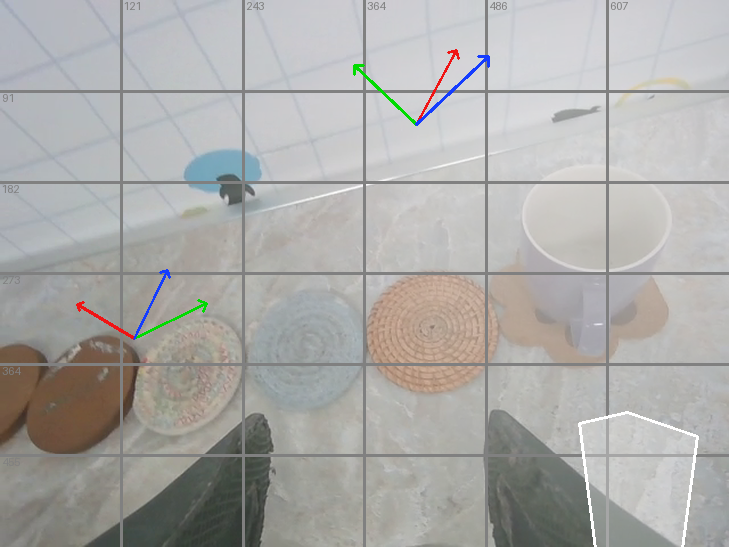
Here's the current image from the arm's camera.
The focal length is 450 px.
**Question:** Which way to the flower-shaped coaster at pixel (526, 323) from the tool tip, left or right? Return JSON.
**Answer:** {"value": "right"}

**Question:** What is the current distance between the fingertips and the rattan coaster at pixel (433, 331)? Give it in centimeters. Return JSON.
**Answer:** {"value_cm": 27.0}

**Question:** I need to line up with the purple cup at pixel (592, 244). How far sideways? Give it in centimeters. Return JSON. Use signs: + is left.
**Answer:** {"left_cm": -17.3}

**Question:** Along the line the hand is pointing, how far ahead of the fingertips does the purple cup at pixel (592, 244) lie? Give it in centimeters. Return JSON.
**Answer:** {"value_cm": 26.0}

